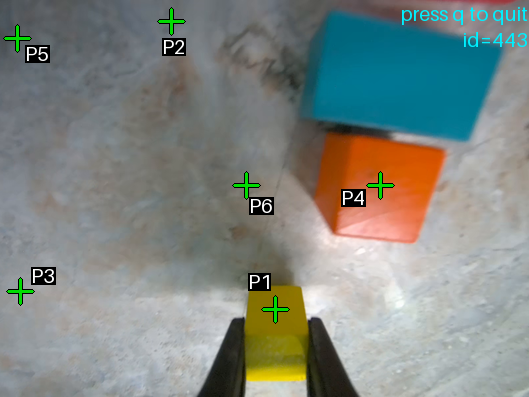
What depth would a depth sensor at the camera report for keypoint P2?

The camera is 7.8 cm from keypoint P2.

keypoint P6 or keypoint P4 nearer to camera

That would be keypoint P4.

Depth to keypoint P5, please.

Approximately 8.1 cm.

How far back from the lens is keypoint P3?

Looks like 11.4 cm.

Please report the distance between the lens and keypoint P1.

About 9.1 cm from the camera.

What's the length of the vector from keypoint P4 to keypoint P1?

Close to 6.1 cm.

